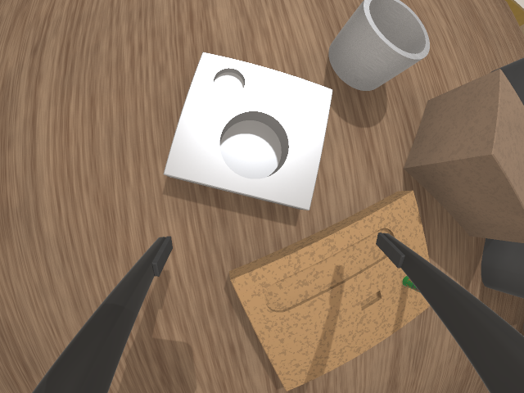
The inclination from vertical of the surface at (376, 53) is 0 deg.
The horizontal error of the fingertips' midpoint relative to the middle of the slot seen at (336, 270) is 4.9cm.
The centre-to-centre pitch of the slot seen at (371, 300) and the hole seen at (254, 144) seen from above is 12.4cm.
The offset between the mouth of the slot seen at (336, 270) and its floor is 0.3cm.
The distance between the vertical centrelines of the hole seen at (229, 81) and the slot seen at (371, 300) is 16.3cm.
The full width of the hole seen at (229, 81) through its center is 1.8cm.
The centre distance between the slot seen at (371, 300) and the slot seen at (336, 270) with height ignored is 3.7cm.
